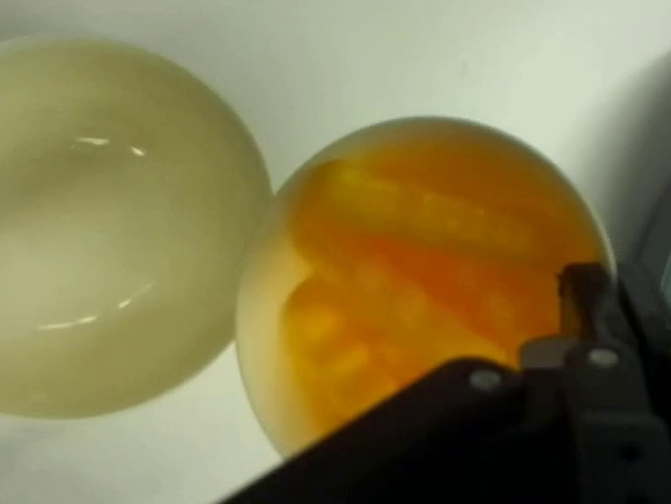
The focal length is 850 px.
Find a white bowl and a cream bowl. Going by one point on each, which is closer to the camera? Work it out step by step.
White bowl: pixel (263, 336), depth: about 16.9 cm
Cream bowl: pixel (56, 227), depth: about 19.7 cm
Comparison: 16.9 < 19.7
Closer: white bowl
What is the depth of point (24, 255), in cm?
19.3
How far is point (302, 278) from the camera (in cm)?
16.5
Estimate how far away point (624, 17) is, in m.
0.30
